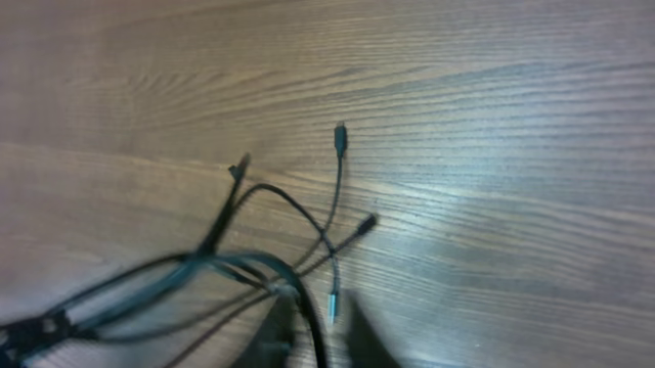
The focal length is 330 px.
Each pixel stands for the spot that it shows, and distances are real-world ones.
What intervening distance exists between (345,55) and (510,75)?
165 mm

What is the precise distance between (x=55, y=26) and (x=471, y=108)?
714 mm

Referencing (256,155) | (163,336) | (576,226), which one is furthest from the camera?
(163,336)

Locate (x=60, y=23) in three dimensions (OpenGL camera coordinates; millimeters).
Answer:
(-468, 283, -585)

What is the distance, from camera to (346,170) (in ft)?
1.180

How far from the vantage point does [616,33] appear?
0.271 meters

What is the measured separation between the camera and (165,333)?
1.496ft

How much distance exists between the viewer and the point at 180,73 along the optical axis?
46.3 cm

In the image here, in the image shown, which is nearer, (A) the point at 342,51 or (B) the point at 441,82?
(B) the point at 441,82

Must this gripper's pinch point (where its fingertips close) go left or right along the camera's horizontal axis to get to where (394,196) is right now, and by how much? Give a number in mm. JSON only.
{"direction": "right", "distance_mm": 71}

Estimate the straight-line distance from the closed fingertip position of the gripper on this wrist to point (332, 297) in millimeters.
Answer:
281

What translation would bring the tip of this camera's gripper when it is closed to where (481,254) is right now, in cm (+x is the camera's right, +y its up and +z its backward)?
(14.4, -3.1, -20.9)

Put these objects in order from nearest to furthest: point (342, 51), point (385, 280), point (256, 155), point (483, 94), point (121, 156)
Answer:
point (483, 94)
point (385, 280)
point (342, 51)
point (256, 155)
point (121, 156)

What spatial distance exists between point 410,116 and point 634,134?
178 mm

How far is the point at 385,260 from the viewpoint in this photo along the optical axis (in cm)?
33.9

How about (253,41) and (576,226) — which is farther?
(253,41)

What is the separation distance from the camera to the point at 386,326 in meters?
0.336

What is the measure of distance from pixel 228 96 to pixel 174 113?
0.315ft

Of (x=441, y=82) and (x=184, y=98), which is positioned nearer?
(x=441, y=82)

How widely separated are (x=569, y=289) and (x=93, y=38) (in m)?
0.727

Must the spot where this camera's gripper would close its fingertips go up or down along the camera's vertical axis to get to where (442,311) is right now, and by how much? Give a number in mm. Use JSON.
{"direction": "down", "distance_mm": 88}

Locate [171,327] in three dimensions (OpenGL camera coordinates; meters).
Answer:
(-0.209, -0.199, -0.451)

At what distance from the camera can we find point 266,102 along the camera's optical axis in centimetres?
40.4

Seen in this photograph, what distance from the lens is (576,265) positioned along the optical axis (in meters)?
0.275

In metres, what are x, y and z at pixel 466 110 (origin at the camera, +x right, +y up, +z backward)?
(0.134, 0.068, -0.314)

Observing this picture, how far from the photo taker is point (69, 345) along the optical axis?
0.542 meters

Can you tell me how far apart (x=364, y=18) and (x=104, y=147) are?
0.443m
